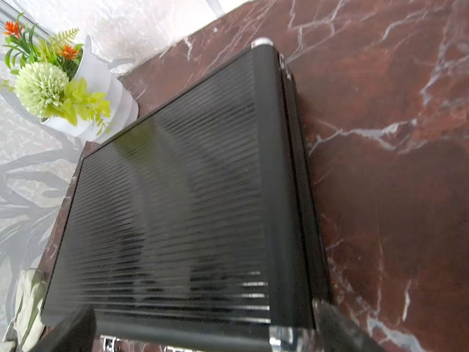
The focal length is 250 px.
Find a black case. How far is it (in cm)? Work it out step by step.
Pixel: (190, 253)
Opposite edges: (178, 347), (226, 62)
Size in the image = √((226 − 178)² + (347 − 62)²) = 289 px
Physical size ≈ 19.7 cm
Depth = focal length × physical size / size in the image = 250 × 19.7 / 289 = 17.0 cm
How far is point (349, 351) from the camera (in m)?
0.075
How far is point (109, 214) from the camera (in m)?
0.249
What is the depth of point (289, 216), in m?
0.136
